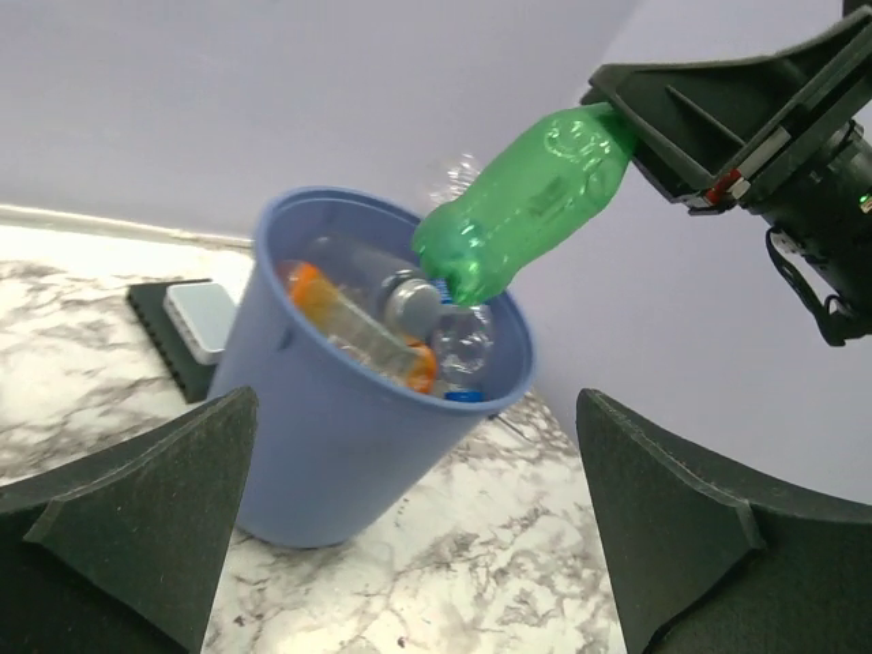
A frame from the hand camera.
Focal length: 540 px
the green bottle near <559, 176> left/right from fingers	Right: 0.065 m
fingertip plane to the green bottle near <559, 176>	0.146 m
